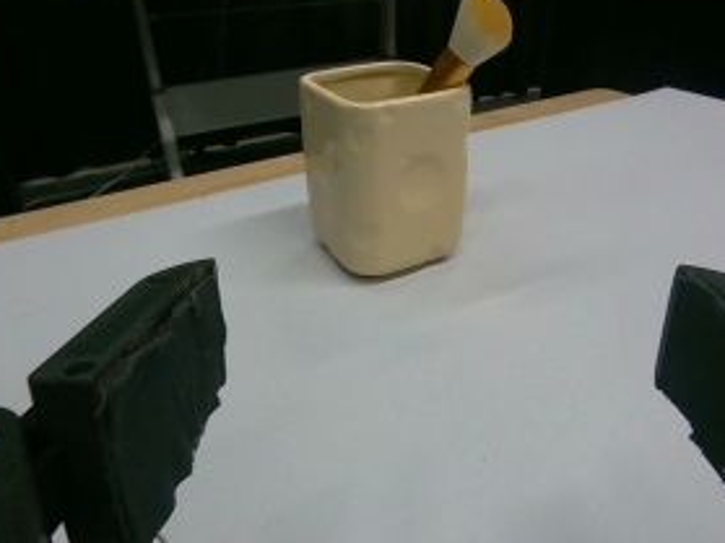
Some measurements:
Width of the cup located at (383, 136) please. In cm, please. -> 9.6 centimetres
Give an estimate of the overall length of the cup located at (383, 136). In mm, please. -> 138 millimetres
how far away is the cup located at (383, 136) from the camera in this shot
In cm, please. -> 29.7 centimetres
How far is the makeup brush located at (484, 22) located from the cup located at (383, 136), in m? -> 0.078 metres
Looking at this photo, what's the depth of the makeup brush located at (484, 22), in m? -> 0.290 metres
